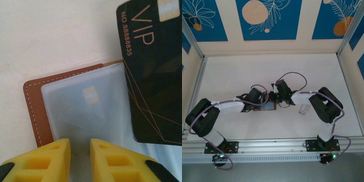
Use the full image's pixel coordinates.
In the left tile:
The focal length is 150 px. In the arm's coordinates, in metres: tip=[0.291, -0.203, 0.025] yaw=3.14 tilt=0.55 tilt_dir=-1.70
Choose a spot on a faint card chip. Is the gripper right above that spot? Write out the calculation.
Faint card chip: at (90, 95)
Where the gripper would land: (79, 144)
Gap right in the picture ≈ 0.008 m
Gap up in the picture ≈ 0.032 m
Picture right, in the arm's axes = (cos(yaw), sin(yaw)) = (cos(3.14), sin(3.14)) = (-1.000, 0.002)
Picture up, in the arm's axes = (-sin(yaw), cos(yaw)) = (-0.002, -1.000)
Move = gap right · picture right + gap up · picture up = 0.008 · (-1.000, 0.002) + 0.032 · (-0.002, -1.000) = (-0.008, -0.032) m
Target = tip + move = (0.291, -0.203) + (-0.008, -0.032) = (0.283, -0.235) m
Distance to move = √((-0.008)² + (-0.032)²) = 0.033 m
Lined up (within 0.02 m)? 0.033 ≥ 0.02, so no
